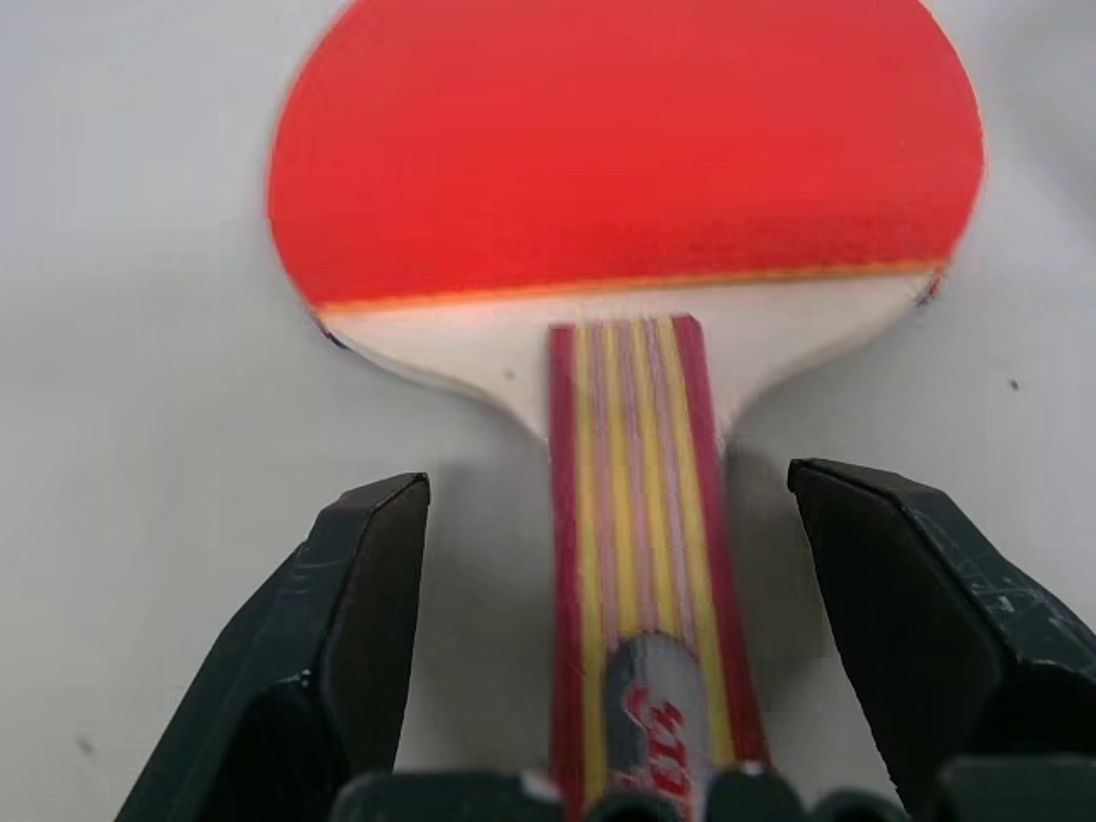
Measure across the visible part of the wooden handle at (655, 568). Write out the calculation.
Real span ≈ 2.3 cm
Edges: (557, 569), (728, 568)
Span in the image = √((728 − 557)² + (569 − 568)²) = 171 px
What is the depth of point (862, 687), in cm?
8.4
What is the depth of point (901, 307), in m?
0.114
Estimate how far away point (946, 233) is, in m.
0.117
